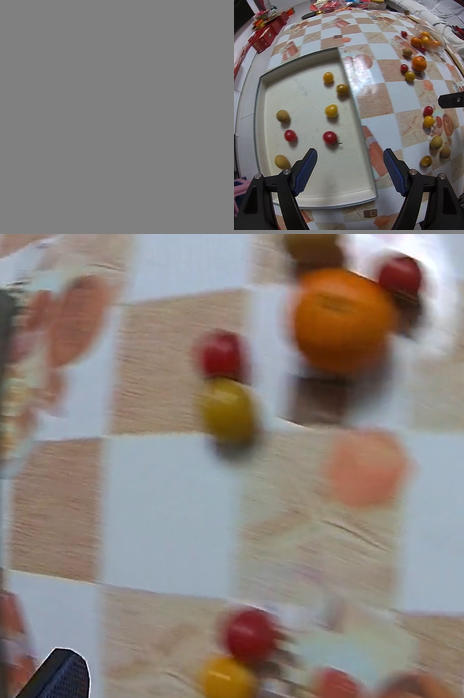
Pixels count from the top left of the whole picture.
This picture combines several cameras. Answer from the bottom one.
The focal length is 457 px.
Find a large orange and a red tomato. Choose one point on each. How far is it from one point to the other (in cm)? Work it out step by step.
Large orange: pixel (343, 320), depth ≈ 13.8 cm
Red tomato: pixel (248, 634), depth ≈ 15.6 cm
Difference in the image plane ≈ 11.0 cm
Depth difference = 15.6 - 13.8 = 1.8 cm
Straight-line distance = √(difference in the image plane² + depth difference²) = √(11.0² + 1.8²) = 11.1 cm
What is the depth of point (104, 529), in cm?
19.3
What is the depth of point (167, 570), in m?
0.184
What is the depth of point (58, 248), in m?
0.208
